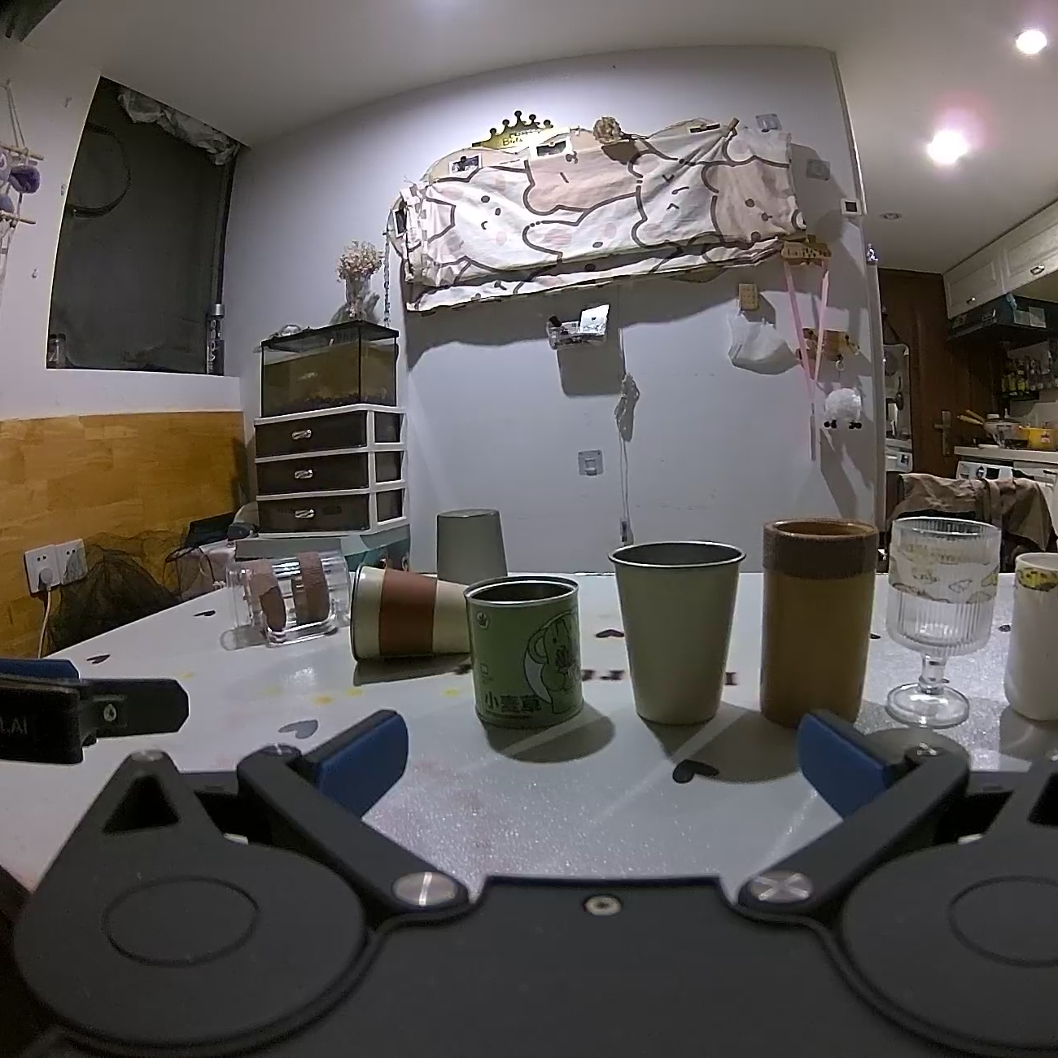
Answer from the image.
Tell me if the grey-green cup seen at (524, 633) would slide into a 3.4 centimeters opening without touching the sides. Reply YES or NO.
NO
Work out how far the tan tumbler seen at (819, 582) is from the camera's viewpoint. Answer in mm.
328 millimeters
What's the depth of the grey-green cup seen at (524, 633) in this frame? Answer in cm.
35.7 centimeters
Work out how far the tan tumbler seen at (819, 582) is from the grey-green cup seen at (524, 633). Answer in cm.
17.4 centimeters
